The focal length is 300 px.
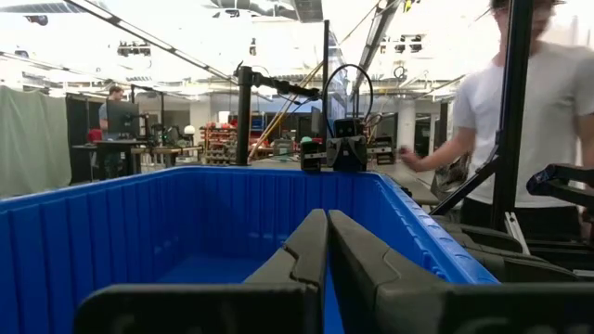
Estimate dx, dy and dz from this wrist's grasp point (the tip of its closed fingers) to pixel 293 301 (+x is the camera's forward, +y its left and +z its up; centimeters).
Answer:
(-7.5, 1.1, 0.4)

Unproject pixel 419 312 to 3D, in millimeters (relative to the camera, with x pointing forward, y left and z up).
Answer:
(43, -17, -20)

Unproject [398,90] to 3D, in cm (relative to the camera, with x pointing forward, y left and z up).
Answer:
(452.2, -149.3, 119.4)

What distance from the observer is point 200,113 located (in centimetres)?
501.5

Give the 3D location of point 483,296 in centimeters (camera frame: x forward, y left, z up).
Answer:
(3.5, -2.1, -1.5)

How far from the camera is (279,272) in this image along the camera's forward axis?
62 millimetres

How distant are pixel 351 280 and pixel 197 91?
5.329 meters

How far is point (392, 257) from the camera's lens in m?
0.069

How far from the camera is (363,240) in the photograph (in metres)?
0.078

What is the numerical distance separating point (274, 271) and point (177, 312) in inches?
1.14

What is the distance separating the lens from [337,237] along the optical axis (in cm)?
8.6

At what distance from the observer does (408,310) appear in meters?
0.046

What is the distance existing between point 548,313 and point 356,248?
4.2 cm

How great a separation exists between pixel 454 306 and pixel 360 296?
0.116 feet

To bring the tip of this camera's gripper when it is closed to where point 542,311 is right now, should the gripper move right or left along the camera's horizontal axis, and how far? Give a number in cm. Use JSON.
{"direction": "right", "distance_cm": 1.9}

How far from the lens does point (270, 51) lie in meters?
4.609

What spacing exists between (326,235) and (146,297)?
0.055m

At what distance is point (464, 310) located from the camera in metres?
0.035

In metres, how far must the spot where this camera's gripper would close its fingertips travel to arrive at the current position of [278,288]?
0.076

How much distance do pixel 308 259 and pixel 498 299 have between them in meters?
0.039

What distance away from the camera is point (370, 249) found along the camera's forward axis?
0.241 feet
